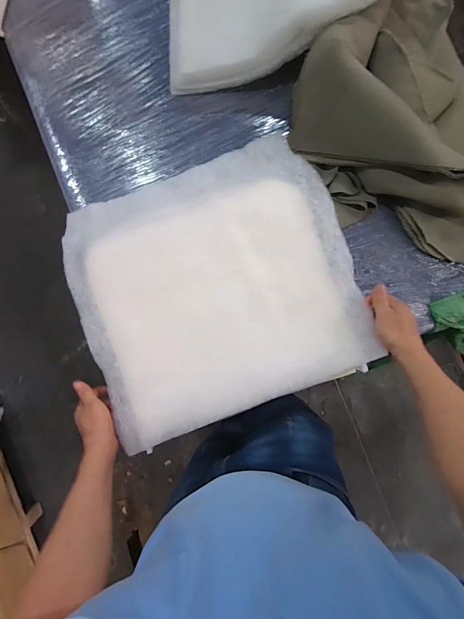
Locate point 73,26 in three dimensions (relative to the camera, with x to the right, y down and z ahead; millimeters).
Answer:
(-359, -641, 653)

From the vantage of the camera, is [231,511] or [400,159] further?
[400,159]

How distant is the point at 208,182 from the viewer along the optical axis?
0.614 meters

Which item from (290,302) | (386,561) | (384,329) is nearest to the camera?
(386,561)

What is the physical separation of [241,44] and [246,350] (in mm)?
611

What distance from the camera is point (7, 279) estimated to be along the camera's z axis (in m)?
1.356

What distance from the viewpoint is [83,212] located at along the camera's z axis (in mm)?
641

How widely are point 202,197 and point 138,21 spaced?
0.456 metres

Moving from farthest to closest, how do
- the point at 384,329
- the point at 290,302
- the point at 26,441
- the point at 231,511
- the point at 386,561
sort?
the point at 26,441 > the point at 290,302 > the point at 384,329 > the point at 231,511 > the point at 386,561

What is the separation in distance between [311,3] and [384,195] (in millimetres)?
393

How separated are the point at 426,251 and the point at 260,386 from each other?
17.73 inches

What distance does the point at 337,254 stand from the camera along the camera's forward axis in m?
0.591

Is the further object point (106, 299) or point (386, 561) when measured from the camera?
point (106, 299)

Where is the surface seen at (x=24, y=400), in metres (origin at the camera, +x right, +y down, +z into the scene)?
(-0.909, 0.392, 1.333)

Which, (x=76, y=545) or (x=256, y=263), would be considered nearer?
(x=76, y=545)

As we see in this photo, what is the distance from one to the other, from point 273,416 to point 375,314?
0.307 meters

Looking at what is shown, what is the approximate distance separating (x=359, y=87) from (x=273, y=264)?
1.094ft

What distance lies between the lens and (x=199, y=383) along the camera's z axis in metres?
0.606

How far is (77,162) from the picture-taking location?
0.673 metres

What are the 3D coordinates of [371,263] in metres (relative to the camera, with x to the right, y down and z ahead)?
(0.295, -0.101, 0.666)

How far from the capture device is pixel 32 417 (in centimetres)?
132.7

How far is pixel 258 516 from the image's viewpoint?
0.362m

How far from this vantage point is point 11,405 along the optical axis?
1.323 metres
